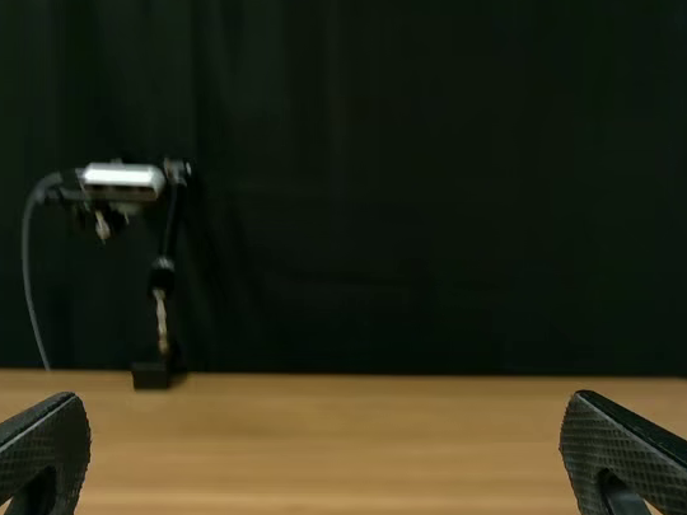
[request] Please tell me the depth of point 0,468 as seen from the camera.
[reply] 70 mm
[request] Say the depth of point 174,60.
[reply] 681 mm
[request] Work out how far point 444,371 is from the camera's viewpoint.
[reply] 774 mm
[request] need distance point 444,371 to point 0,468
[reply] 747 mm
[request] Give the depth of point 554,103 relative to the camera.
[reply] 687 mm
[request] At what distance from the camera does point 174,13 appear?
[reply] 666 mm
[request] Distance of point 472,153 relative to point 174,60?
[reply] 443 mm
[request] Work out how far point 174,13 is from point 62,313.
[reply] 482 mm
